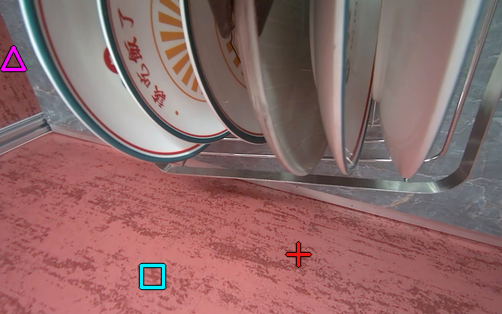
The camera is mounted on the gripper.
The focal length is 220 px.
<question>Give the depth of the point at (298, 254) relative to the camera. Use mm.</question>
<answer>304</answer>
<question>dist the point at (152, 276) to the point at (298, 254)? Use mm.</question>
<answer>183</answer>
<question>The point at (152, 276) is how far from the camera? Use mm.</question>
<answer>265</answer>
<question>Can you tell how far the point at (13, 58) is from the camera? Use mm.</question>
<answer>445</answer>
